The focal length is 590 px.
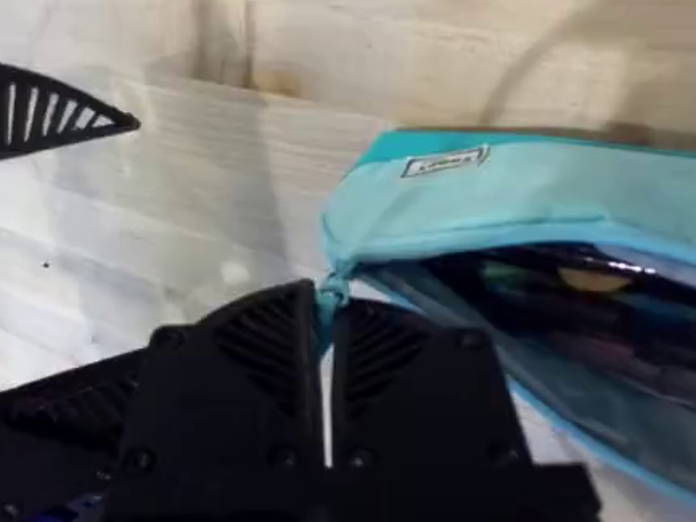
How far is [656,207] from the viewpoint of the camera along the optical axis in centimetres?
18.5

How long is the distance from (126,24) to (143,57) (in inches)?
0.87

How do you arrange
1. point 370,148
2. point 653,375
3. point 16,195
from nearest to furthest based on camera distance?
point 653,375, point 370,148, point 16,195

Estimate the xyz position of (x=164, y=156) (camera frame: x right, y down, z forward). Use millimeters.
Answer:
(-113, -65, 357)

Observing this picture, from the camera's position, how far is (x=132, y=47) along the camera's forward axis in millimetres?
347

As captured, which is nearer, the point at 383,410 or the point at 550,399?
the point at 383,410

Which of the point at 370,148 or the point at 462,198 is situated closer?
the point at 462,198

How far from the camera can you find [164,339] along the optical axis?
0.145 m

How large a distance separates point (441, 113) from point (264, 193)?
111mm

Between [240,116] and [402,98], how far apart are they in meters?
0.096

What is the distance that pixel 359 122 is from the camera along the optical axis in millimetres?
302

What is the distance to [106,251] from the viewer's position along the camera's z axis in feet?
1.305

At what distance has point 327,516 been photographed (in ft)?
0.326

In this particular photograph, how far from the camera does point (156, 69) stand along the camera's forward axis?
13.54 inches

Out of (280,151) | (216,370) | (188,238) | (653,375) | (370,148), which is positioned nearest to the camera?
(216,370)

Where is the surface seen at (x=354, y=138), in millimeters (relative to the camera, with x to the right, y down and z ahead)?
(3, -64, 305)

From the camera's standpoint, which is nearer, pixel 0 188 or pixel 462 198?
pixel 462 198

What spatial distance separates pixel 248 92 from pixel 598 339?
0.216 metres

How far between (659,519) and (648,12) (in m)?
0.232

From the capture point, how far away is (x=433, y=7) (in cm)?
27.4

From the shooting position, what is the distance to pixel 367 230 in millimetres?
217

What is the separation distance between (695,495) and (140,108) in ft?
1.107

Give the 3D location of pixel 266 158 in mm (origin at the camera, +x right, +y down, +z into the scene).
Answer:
(-46, -58, 329)
